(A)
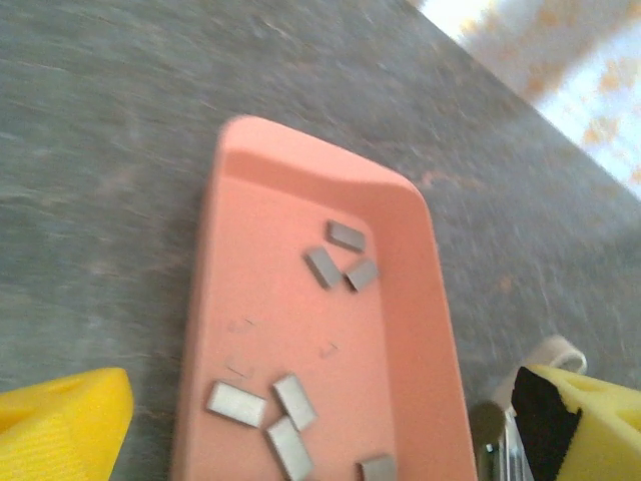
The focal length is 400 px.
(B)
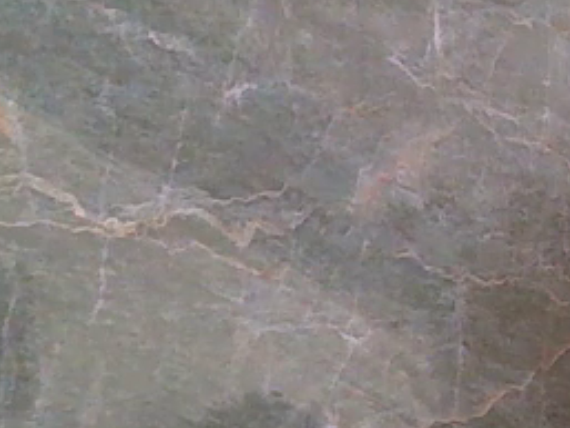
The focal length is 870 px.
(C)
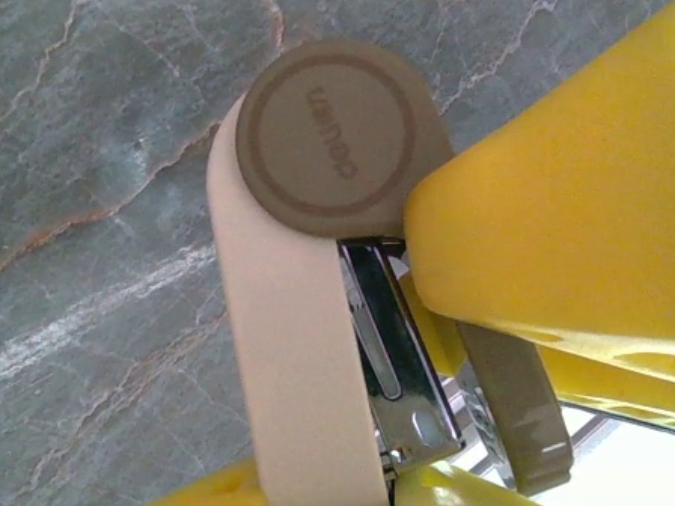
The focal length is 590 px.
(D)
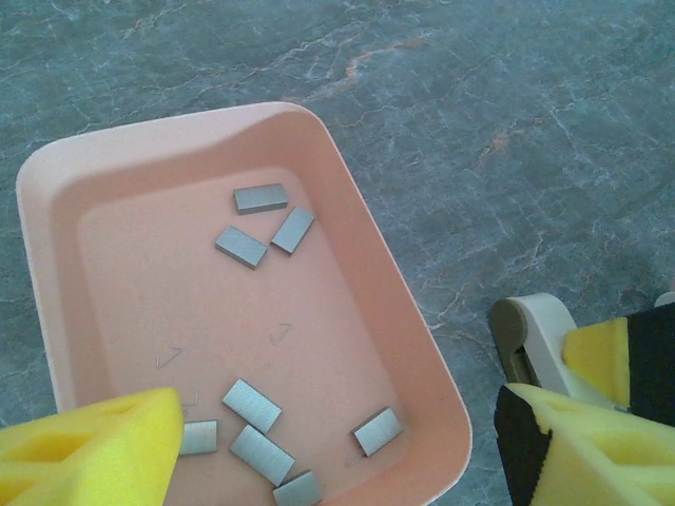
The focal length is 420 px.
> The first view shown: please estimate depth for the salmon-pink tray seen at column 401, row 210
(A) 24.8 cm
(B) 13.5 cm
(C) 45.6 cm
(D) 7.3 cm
(A)
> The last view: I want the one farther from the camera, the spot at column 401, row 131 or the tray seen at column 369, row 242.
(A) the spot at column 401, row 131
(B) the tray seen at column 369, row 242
(A)
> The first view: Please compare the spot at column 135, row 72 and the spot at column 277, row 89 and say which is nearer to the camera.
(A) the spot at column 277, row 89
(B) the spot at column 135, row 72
(B)
